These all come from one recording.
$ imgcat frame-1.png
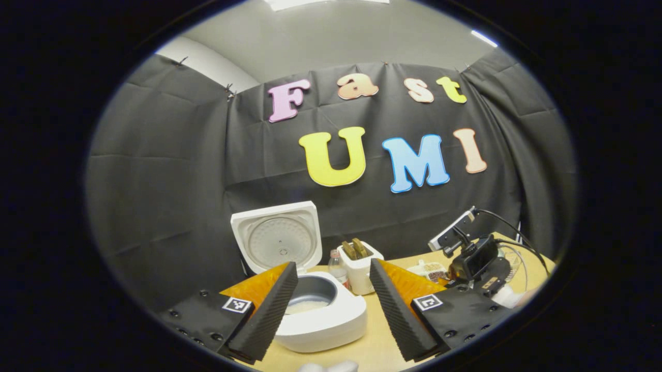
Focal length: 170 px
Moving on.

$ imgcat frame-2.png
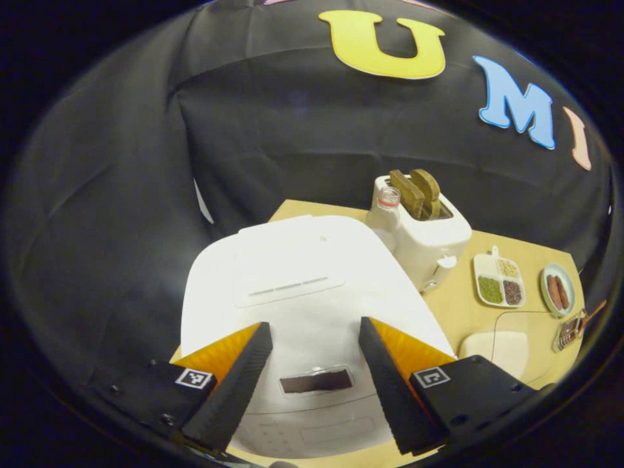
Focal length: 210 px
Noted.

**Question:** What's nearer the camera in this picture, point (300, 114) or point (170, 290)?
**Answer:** point (300, 114)

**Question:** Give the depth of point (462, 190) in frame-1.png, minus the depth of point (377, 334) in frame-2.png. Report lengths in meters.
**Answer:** 0.676

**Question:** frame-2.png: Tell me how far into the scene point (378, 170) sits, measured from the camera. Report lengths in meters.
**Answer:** 0.612

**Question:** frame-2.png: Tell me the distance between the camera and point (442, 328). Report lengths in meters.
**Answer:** 0.328

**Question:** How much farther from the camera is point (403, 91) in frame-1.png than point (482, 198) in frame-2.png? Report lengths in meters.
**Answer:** 0.297

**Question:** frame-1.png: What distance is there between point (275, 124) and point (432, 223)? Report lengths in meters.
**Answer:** 1.203

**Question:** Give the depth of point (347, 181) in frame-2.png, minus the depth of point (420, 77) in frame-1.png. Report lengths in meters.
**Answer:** -0.170

